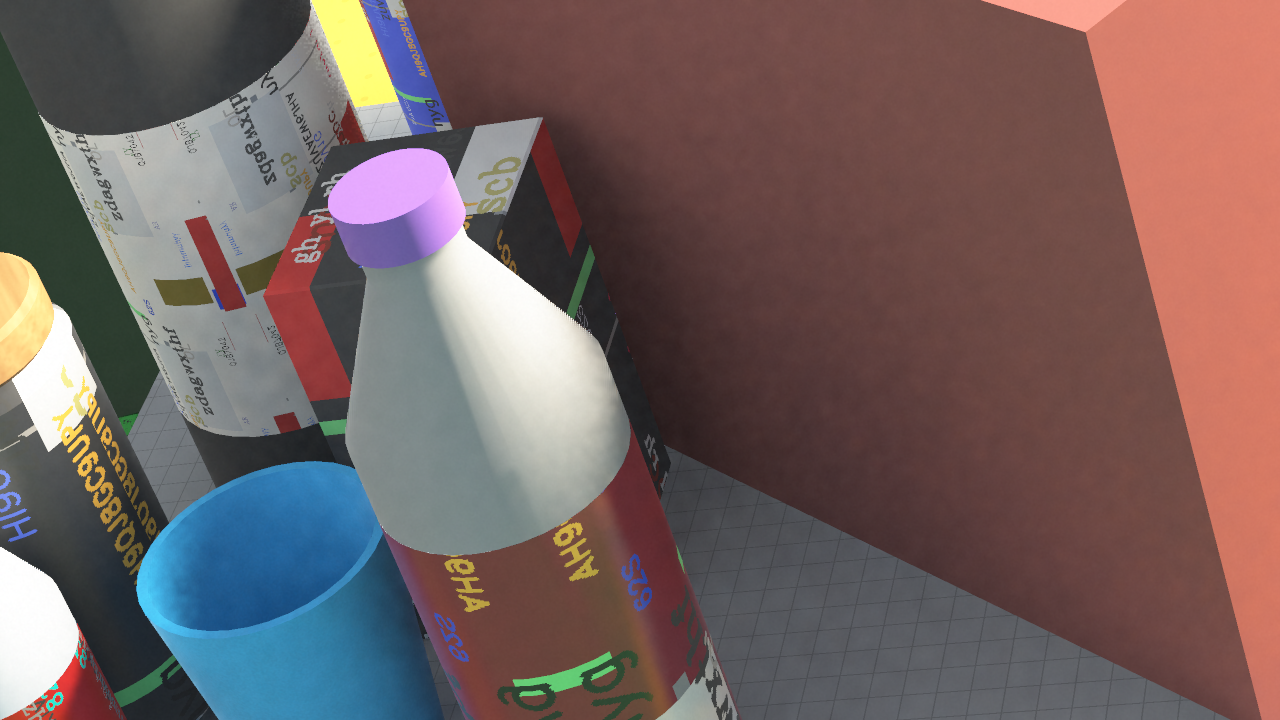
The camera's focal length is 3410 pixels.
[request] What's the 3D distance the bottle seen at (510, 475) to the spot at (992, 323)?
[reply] about 13.5cm
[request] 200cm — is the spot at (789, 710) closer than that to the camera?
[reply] yep
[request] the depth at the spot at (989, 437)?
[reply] about 90.0cm
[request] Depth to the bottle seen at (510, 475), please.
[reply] about 81.4cm
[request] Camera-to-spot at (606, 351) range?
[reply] about 100.5cm
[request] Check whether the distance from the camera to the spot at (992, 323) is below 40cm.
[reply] nope
